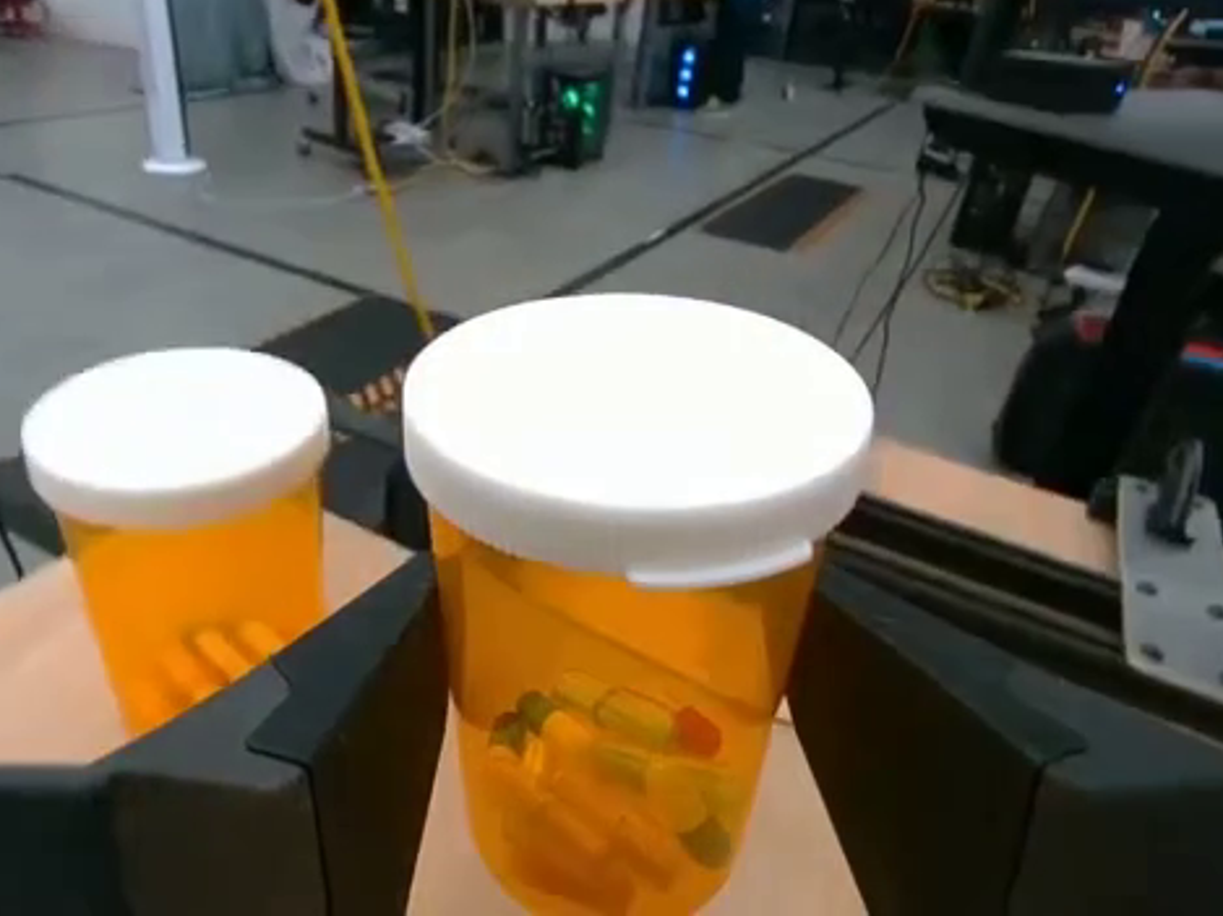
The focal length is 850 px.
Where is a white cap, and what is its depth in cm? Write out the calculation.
Position in the image: (640, 429)
Edge pixels: (405, 441), (869, 441)
Apparent size = 869 - 405 = 464 px
True size ≈ 4.1 cm
Depth = focal length · true size / apparent size = 850 · 4.1 / 464 = 7.5 cm
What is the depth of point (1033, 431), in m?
2.04
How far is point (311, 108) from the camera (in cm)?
469.4
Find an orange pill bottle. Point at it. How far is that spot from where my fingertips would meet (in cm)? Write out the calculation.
Where the fingertips would meet: at (606, 602), depth ≈ 11.0 cm
Orange pill bottle: at (176, 442), depth ≈ 12.6 cm
Ahead = object depth - fingertip depth = 12.6 - 11.0 = 1.6 cm
Right of the fingertips ≈ -6.3 cm
Down from the fingertips ≈ -2.1 cm
Distance = √(ahead² + right² + down²) = √(1.6² + (-6.3)² + (-2.1)²) = 6.8 cm
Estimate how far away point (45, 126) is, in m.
4.24
